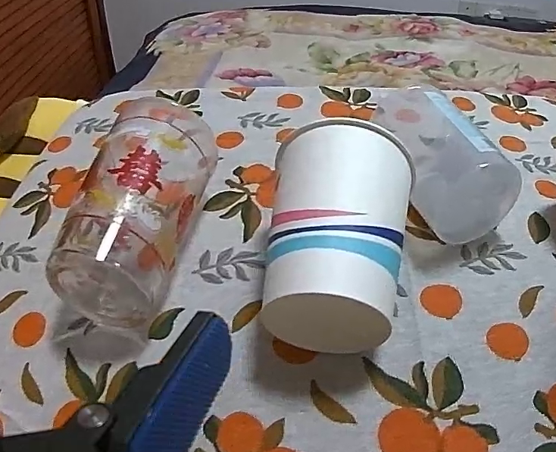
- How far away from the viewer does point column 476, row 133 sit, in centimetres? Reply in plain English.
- Measured from the camera, point column 476, row 133 is 22.0 centimetres away.
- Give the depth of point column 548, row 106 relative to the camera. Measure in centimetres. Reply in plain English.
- Relative to the camera, point column 548, row 106 sits at a depth of 34.0 centimetres.
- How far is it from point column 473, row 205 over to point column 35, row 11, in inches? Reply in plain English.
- The distance from point column 473, row 205 to point column 35, row 11 is 38.0 inches.
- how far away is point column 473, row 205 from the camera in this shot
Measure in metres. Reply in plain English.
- Seen from the camera, point column 473, row 205 lies at a depth of 0.218 metres.
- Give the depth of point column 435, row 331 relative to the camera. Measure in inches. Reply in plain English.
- Relative to the camera, point column 435, row 331 sits at a depth of 7.8 inches.
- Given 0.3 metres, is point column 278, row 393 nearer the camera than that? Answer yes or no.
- Yes
